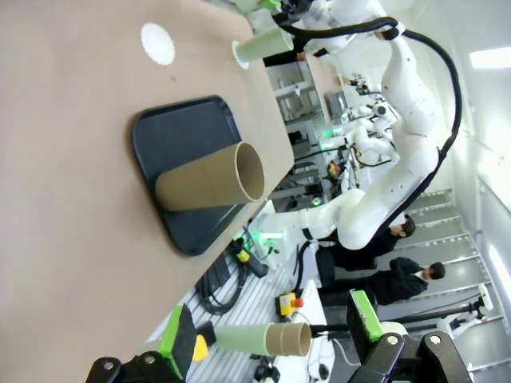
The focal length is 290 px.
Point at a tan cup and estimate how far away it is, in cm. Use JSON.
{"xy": [226, 177], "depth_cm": 35.7}
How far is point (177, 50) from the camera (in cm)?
50.1
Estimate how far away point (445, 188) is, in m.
4.308
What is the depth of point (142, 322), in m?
0.361
